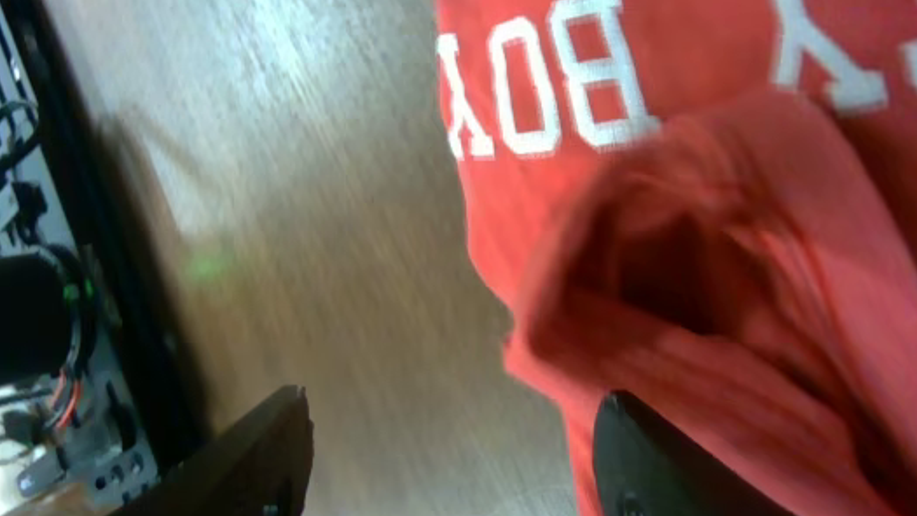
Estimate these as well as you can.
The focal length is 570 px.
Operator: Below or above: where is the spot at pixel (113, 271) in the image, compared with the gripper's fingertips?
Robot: above
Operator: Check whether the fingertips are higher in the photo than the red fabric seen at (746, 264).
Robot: no
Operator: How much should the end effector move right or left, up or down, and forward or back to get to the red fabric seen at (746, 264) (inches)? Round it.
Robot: 3 in right; 0 in up; 2 in forward
